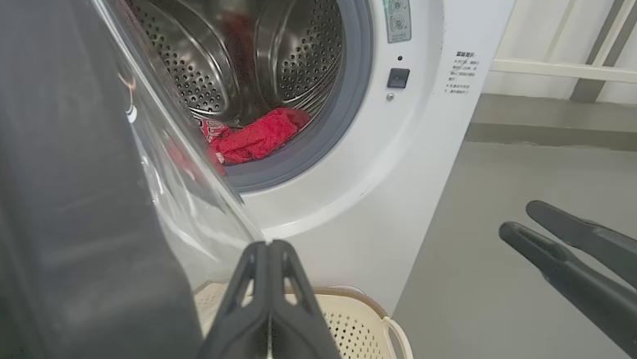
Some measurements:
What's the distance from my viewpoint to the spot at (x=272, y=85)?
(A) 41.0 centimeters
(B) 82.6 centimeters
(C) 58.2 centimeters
B

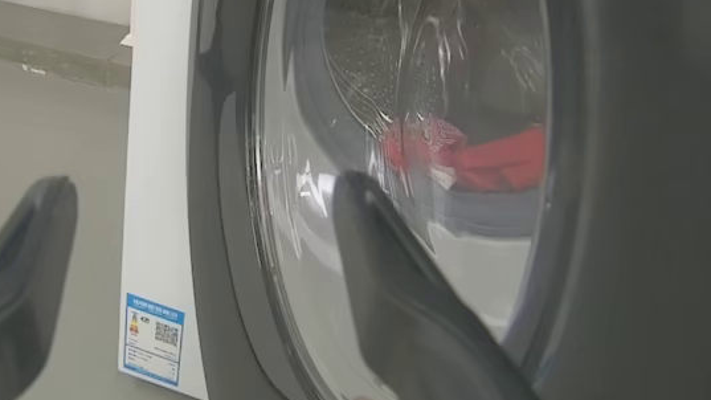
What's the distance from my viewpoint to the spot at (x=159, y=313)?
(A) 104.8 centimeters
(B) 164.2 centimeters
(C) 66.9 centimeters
C

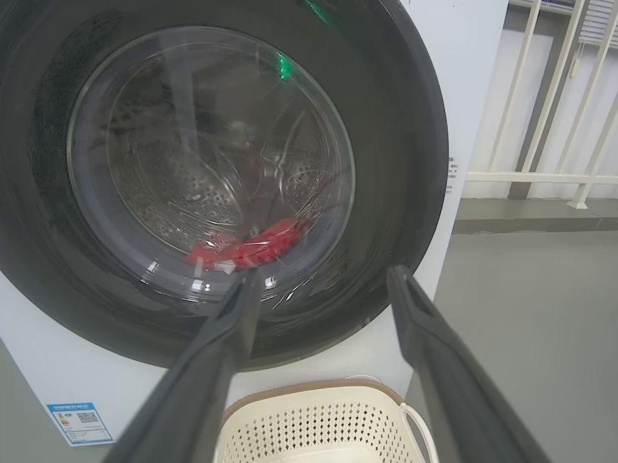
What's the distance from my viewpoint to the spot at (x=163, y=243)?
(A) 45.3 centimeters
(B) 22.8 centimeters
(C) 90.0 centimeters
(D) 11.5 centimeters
A

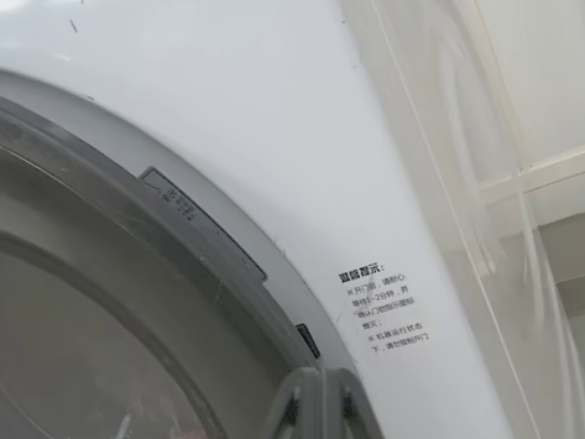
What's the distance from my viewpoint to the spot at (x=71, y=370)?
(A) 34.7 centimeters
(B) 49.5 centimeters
B

